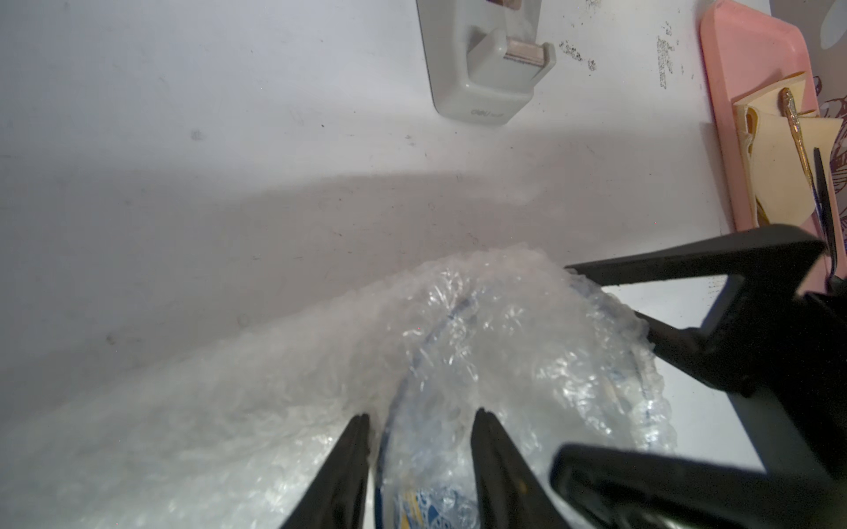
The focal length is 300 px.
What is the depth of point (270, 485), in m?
0.115
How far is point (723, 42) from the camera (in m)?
0.313
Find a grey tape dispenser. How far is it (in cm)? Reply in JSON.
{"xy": [481, 78], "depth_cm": 13.7}
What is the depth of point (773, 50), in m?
0.370
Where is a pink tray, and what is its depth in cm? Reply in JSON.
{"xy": [742, 68], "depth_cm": 33.1}
